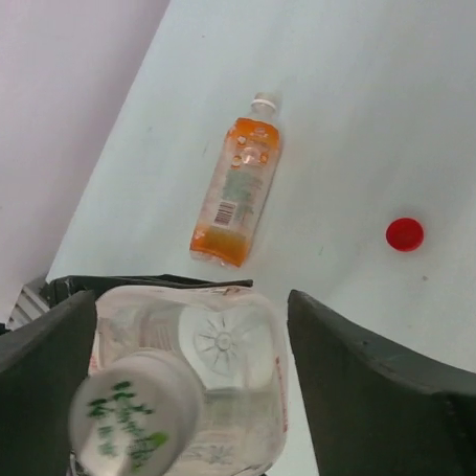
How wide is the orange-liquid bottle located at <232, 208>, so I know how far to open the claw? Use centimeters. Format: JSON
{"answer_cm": 6.7}
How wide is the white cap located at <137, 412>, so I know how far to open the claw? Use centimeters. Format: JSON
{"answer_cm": 3.4}
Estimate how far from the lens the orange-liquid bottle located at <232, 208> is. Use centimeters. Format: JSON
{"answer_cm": 47.4}
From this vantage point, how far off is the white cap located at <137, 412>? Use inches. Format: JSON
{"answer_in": 3.8}
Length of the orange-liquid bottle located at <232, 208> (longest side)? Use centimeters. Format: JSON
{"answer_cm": 21.4}
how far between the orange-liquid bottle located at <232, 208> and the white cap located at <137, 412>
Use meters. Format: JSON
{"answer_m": 0.393}
